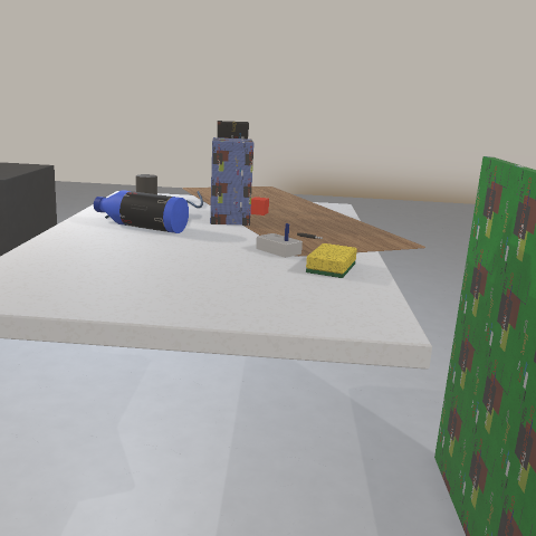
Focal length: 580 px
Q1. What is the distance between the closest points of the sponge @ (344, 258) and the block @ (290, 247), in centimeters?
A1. 3.6

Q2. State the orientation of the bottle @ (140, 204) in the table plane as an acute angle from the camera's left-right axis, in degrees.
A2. 22

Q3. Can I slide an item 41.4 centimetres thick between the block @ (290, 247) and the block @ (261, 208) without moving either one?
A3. no

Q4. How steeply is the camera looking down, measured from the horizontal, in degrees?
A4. 17

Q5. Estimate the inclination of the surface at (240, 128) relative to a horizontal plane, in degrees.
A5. 59

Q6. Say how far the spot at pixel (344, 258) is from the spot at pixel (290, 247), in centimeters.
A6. 11.3

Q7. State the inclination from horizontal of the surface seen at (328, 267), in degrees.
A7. 89

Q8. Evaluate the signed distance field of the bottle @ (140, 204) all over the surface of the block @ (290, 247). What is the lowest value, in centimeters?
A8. 16.0

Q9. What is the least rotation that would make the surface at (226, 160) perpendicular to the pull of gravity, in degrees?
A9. 90

